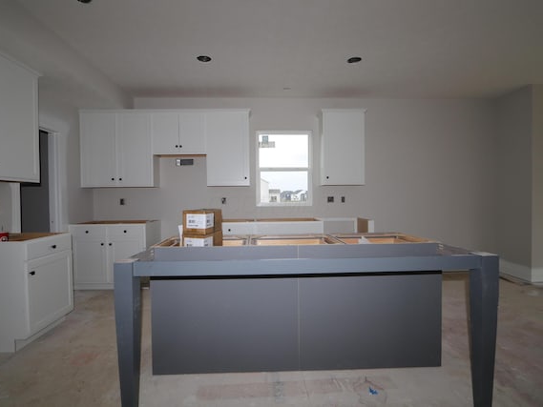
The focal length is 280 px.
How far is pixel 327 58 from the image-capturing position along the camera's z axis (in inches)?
119

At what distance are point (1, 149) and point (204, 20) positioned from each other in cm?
196

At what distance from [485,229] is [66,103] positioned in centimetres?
632

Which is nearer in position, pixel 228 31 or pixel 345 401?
pixel 345 401

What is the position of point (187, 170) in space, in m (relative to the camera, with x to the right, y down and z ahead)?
(-1.29, -0.51, 4.21)

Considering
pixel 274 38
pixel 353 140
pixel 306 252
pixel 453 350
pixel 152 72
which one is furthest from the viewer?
pixel 353 140

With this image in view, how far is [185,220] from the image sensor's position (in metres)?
1.64

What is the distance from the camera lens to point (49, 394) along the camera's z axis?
1701mm

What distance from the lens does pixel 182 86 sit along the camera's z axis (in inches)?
145

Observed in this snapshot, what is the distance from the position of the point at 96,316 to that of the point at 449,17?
4.32 meters

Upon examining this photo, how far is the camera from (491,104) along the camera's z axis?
4.39 metres

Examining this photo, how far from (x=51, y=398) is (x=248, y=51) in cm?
320

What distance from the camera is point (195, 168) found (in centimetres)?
421

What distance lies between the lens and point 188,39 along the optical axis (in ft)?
8.46

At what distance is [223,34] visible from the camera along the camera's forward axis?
2522mm

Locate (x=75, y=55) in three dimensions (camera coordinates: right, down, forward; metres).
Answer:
(-2.00, -1.51, 2.79)

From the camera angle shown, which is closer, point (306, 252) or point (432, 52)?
point (306, 252)

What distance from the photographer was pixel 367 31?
2527 millimetres

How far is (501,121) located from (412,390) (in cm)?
447

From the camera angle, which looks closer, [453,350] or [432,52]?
[453,350]

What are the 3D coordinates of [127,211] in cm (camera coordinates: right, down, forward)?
(-219, 12, 414)

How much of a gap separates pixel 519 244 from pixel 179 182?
5.09 m

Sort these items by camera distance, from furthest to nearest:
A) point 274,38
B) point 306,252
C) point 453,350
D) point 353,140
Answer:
point 353,140
point 274,38
point 453,350
point 306,252
